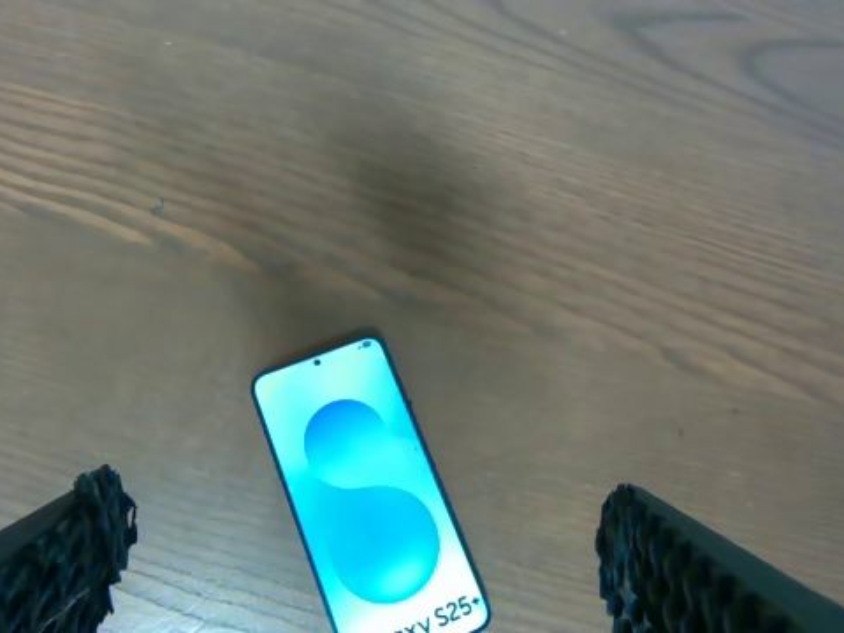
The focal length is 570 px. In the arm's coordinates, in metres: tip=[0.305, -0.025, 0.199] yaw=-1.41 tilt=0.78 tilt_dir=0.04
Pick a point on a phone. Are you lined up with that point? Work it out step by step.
Phone: pixel (401, 586)
Going straight down, the gripper lands at: (309, 509)
Gap right in the picture ≈ 0.046 m
Gap up in the picture ≈ -0.035 m
Picture right, in the arm's axes = (cos(yaw), sin(yaw)) = (cos(-1.41), sin(-1.41)) = (0.160, -0.987)
Picture up, in the arm's axes = (-sin(yaw), cos(yaw)) = (0.987, 0.160)
Move = gap right × picture right + gap up × picture up = 0.046 × (0.160, -0.987) + (-0.035) × (0.987, 0.160) = (-0.027, -0.051) m
Goal = tip + move = (0.305, -0.025) + (-0.027, -0.051) = (0.278, -0.076) m
Distance to move = √((-0.027)² + (-0.051)²) = 0.058 m
Lined up (within 0.02 m)? 0.058 ≥ 0.02, so no
